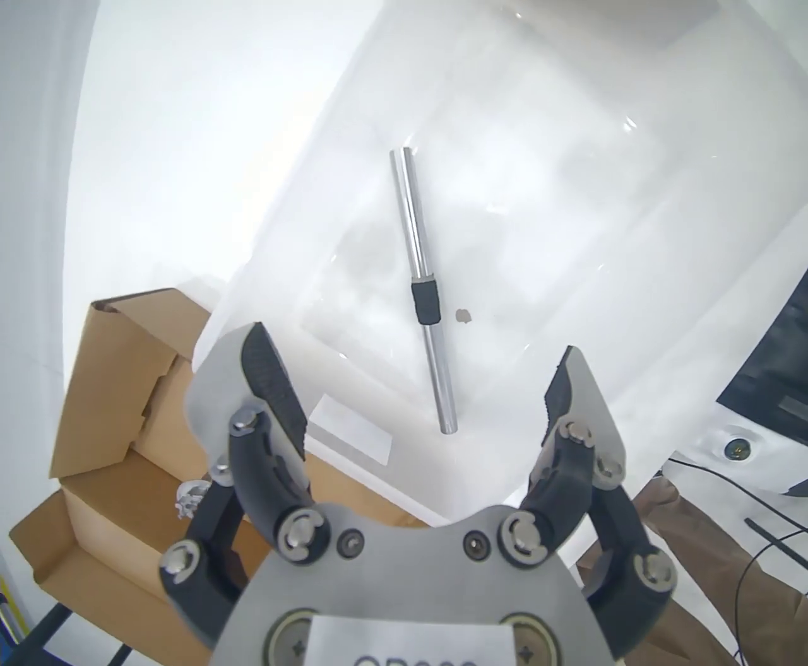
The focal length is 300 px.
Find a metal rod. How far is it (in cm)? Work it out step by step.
Location: (416, 252)
Endpoints: (399, 150), (451, 433)
Span in the image = sqrt((451 - 399)^2 + (433 - 150)^2) = 288 px
Actual span ≈ 22.5 cm
Depth = focal length * actual span / span in the image = 300 * 22.5 / 288 = 23.4 cm
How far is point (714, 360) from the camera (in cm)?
23.4
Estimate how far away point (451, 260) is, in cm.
22.6
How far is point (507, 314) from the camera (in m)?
0.237
